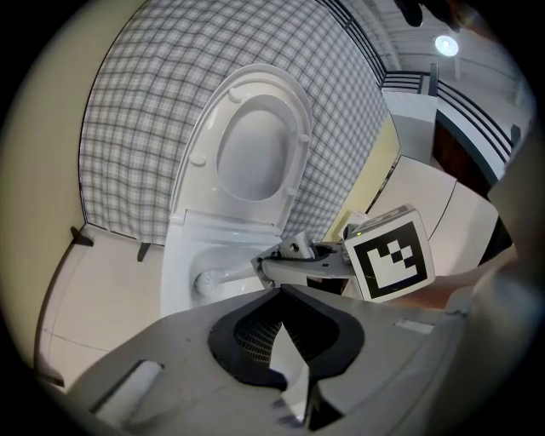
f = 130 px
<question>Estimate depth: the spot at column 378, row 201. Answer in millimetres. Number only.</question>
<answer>1545</answer>
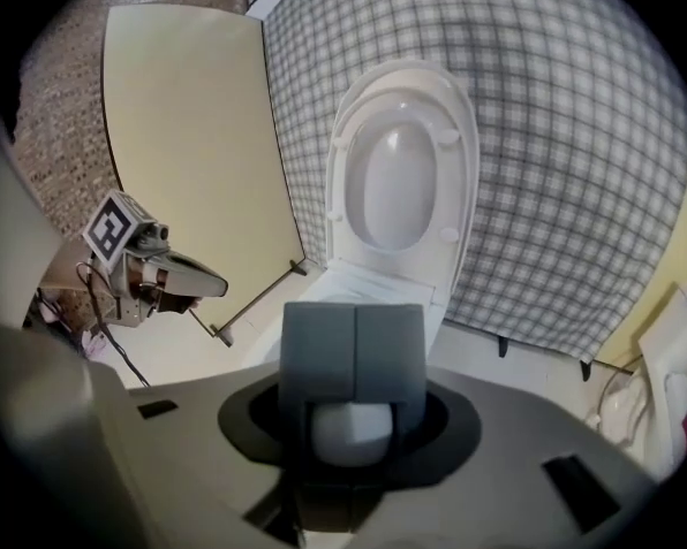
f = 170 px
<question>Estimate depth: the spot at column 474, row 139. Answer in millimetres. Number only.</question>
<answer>223</answer>
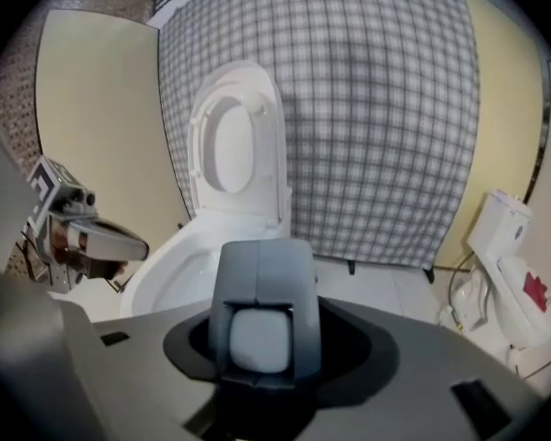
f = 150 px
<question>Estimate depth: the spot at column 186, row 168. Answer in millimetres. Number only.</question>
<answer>991</answer>
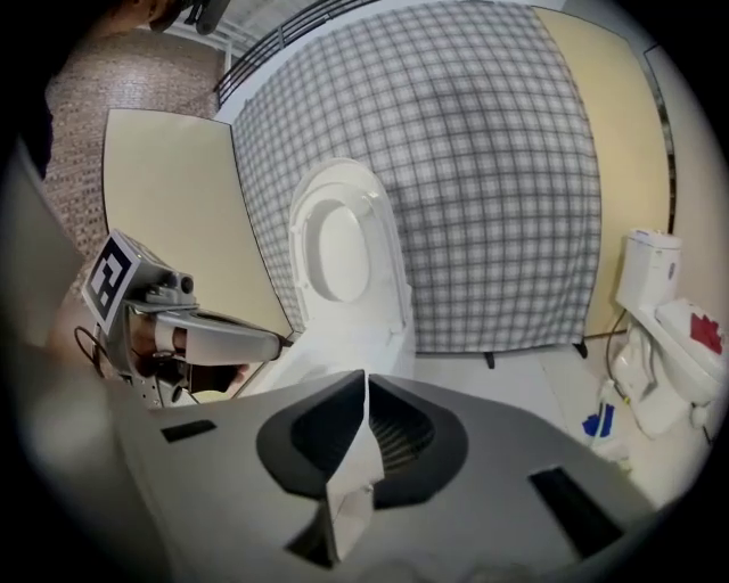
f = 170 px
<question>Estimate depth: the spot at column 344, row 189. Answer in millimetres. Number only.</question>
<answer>433</answer>
